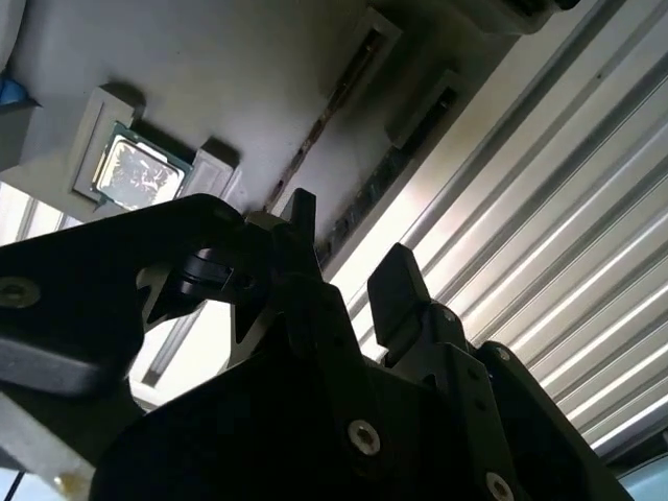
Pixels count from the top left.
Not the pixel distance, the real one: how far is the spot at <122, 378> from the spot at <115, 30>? About 0.157m.
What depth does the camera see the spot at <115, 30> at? About 0.166m.
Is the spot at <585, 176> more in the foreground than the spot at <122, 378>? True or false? False.
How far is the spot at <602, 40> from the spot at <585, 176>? About 0.061m.
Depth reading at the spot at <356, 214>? About 0.194m.
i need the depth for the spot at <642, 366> About 0.261m.
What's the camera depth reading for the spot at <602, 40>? About 0.173m.
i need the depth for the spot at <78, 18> About 0.164m.
